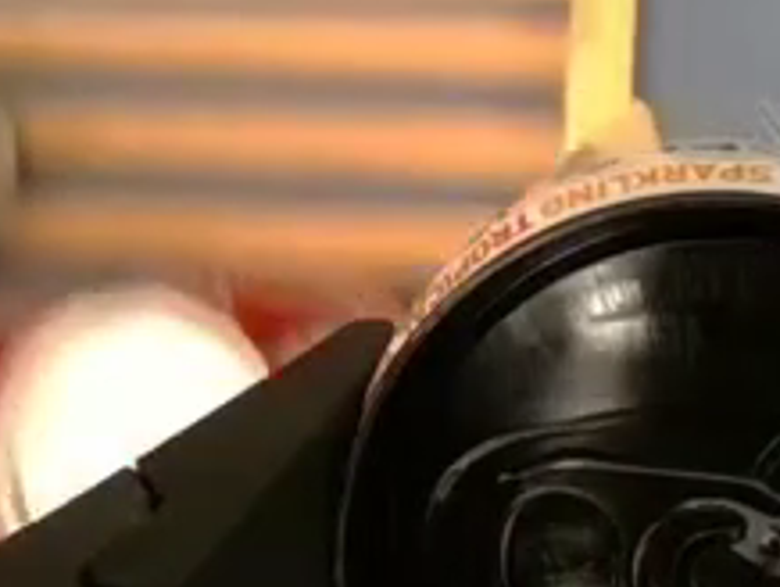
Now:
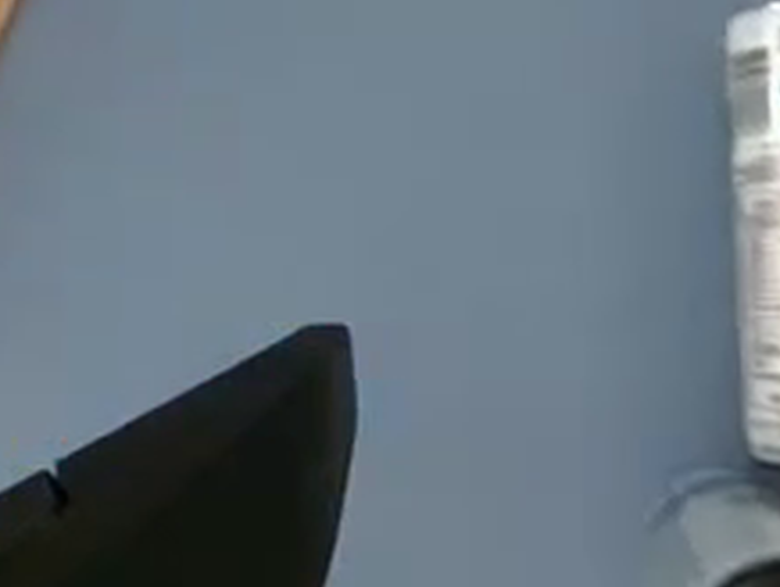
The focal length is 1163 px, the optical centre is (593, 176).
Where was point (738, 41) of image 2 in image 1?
out of view
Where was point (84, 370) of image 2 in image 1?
out of view
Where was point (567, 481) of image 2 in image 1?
out of view
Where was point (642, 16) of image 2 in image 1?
out of view
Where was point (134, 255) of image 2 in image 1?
out of view
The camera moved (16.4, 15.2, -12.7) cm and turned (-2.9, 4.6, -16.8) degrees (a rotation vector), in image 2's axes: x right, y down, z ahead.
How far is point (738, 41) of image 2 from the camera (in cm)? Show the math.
In image 1: out of view, so can't triangulate
Depth by eye ≈ 39.5 cm
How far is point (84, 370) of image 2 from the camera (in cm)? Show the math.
In image 1: out of view, so can't triangulate
Depth by eye ≈ 41.3 cm
